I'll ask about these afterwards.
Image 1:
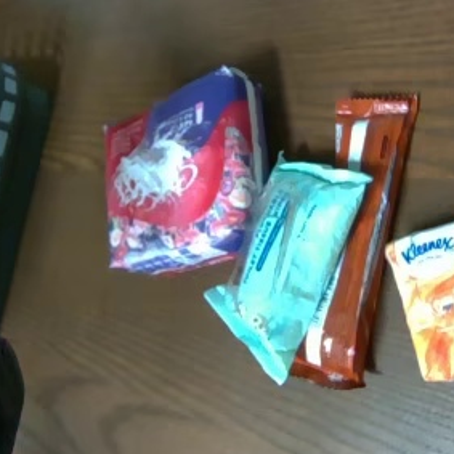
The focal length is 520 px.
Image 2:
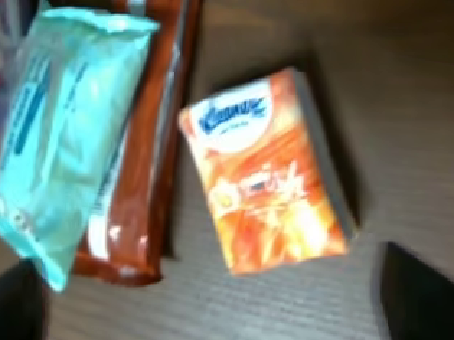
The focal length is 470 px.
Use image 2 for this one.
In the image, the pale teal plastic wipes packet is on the left.
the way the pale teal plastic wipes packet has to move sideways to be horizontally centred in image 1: left.
